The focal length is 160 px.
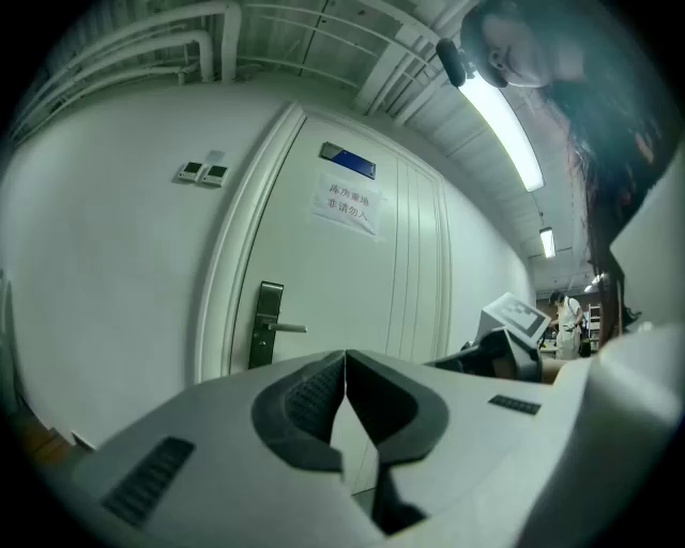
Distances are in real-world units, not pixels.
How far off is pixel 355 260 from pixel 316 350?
0.364m

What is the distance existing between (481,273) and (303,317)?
1.401 metres

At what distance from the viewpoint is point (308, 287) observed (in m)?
0.543

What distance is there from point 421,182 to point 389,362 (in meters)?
1.138

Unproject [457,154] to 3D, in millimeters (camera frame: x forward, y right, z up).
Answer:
(1148, 1093, 1135)

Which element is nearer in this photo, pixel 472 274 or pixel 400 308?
pixel 400 308

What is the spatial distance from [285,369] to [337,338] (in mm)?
515

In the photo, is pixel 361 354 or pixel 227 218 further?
pixel 227 218

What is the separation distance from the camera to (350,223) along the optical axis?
0.644m

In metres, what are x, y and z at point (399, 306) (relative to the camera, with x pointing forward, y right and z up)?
(0.686, 0.250, -0.150)

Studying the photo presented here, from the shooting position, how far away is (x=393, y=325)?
0.659 metres

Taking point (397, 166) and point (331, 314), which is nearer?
point (331, 314)

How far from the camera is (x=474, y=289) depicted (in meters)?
1.007

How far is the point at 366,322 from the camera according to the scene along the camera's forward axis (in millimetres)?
611

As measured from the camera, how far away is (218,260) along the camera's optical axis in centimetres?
41.9

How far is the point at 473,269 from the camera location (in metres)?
1.041

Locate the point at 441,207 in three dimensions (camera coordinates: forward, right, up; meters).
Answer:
(0.932, 0.649, 0.436)

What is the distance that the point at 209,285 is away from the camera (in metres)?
0.395

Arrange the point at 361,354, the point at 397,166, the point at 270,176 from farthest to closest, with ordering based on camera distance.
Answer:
the point at 397,166 → the point at 270,176 → the point at 361,354

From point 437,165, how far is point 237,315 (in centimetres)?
163.4

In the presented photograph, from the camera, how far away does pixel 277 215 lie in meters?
0.533

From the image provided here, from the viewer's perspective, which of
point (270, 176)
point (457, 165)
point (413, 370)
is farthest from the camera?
point (457, 165)

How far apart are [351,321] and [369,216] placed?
45.2 centimetres
